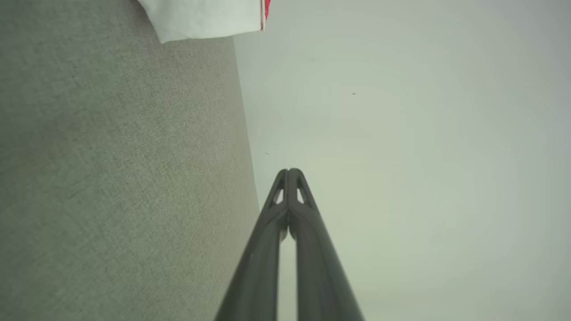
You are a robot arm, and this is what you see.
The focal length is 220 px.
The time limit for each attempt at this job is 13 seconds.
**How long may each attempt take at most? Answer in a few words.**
13 seconds

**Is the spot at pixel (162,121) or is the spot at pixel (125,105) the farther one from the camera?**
spot at pixel (162,121)

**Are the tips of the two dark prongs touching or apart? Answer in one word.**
Touching

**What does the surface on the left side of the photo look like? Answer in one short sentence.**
It is a flat grey surface with a fine, speckled texture.

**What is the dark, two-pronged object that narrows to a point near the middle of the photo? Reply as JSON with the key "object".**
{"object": "gripper"}

